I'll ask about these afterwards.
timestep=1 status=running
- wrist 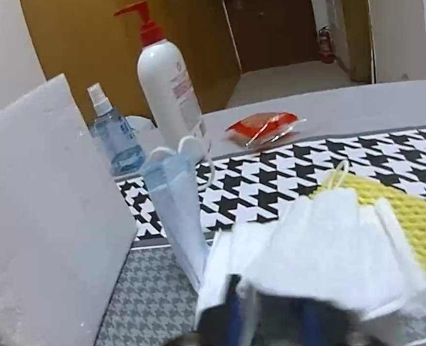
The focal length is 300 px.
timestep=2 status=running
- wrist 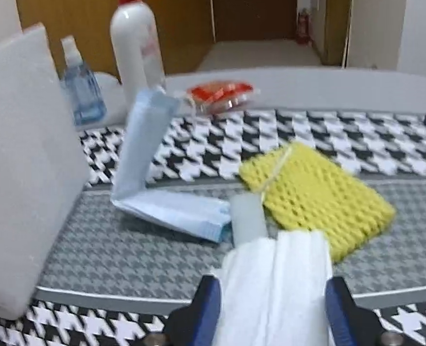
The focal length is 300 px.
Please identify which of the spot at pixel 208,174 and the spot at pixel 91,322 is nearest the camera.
spot at pixel 91,322
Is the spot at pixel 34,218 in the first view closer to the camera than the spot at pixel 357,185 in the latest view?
yep
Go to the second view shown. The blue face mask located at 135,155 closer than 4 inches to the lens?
nope
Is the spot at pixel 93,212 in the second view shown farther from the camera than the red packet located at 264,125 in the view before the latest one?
nope
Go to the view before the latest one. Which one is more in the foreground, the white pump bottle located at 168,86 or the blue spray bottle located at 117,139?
white pump bottle
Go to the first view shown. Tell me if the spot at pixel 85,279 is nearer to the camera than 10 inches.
yep
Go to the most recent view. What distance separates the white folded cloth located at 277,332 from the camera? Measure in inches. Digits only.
4.0
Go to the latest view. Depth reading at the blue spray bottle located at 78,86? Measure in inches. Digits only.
14.6
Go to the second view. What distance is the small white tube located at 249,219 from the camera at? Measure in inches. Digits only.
7.6
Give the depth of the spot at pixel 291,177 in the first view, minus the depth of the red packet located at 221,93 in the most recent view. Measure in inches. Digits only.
-2.9
